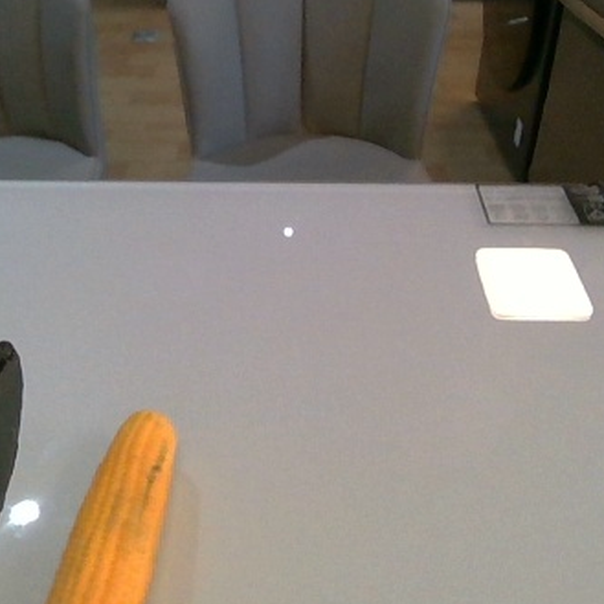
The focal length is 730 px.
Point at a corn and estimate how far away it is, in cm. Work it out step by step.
Location: (116, 535)
Opposite edges: (76, 521), (159, 542)
Apparent size = √((159 - 76)² + (542 - 521)²) = 86 px
True size ≈ 4.6 cm
Depth = focal length · true size / apparent size = 730 · 4.6 / 86 = 39.0 cm
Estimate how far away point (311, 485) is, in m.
0.479
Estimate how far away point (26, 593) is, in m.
0.410
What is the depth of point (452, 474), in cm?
48.9
